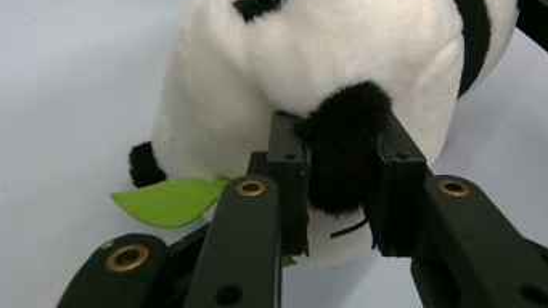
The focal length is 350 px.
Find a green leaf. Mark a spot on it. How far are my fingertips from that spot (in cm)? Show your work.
Where the fingertips would meet: pixel (330, 138), depth ≈ 11.4 cm
Green leaf: pixel (170, 201), depth ≈ 12.9 cm
Forward = object depth - fingertip depth = 12.9 - 11.4 = 1.5 cm
Right of the fingertips ≈ -5.8 cm
Down from the fingertips ≈ 2.4 cm
Total distance = √(forward² + right² + down²) = √(1.5² + (-5.8)² + 2.4²) = 6.5 cm
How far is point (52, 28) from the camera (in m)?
0.204
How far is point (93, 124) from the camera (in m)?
0.180
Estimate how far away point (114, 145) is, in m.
0.179
